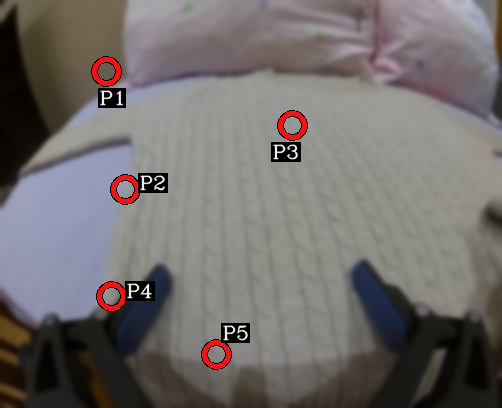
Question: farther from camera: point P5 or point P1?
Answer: point P1

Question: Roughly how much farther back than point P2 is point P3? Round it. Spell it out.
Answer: six centimetres

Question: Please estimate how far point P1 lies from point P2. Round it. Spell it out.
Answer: sixty-one centimetres

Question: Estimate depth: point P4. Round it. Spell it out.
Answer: ten centimetres

